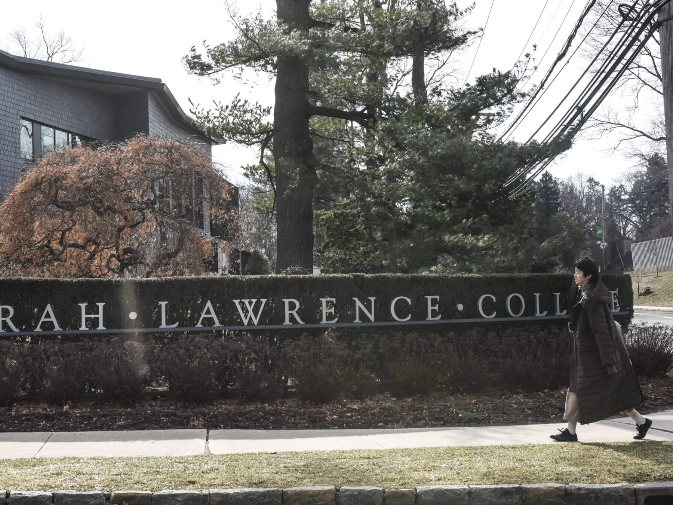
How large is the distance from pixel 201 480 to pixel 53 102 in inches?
1095

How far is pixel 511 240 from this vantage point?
13.7 meters

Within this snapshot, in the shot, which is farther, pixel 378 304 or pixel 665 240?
pixel 665 240

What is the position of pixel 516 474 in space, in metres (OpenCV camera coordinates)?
(1.49, 1.84, 5.63)

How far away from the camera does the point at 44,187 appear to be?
14.4m

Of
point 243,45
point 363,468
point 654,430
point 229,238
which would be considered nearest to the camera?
point 363,468

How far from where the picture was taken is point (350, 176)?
14713 millimetres

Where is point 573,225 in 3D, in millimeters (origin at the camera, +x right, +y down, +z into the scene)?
(19057, -2149, 54533)

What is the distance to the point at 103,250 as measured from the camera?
14889mm

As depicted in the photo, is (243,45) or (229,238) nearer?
(243,45)

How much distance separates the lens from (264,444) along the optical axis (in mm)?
7157

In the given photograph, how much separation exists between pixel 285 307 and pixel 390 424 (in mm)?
2460

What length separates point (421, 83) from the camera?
21.8 m

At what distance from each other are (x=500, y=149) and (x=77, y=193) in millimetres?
8904

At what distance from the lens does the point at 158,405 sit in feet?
29.2

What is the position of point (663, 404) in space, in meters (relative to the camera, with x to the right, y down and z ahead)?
(4.57, 2.12, 9.49)

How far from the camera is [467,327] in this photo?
10643mm

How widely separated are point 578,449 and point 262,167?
12907 millimetres

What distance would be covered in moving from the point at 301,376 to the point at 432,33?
8566 millimetres

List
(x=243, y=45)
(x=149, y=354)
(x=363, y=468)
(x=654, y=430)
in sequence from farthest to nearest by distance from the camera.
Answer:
(x=243, y=45), (x=149, y=354), (x=654, y=430), (x=363, y=468)

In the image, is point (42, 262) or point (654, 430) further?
point (42, 262)

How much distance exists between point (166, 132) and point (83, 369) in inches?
1127

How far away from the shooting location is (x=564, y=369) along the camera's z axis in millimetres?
10017
